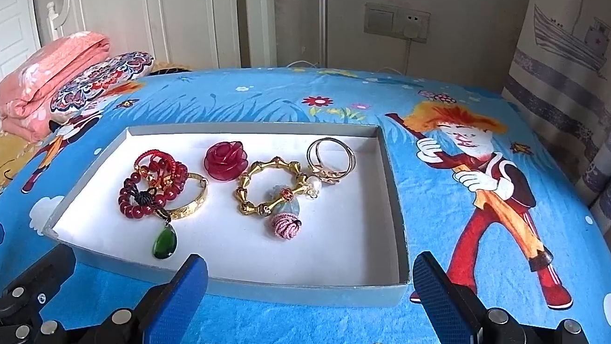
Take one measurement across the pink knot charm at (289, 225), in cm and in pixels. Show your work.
Physical size ≈ 2.1 cm
Edge pixels: (273, 230), (301, 222)
Size in pixels = sqrt((301 - 273)^2 + (230 - 222)^2) = 29 px
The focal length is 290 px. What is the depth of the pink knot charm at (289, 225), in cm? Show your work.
Distance = focal length * physical size / size in pixels = 290 * 2.1 / 29 = 21.0 cm
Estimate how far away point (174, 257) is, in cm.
19.6
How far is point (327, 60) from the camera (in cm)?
80.3
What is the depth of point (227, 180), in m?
0.259
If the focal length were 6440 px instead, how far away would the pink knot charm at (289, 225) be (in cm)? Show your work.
Distance = focal length * physical size / size in pixels = 6440 * 2.1 / 29 = 466.3 cm
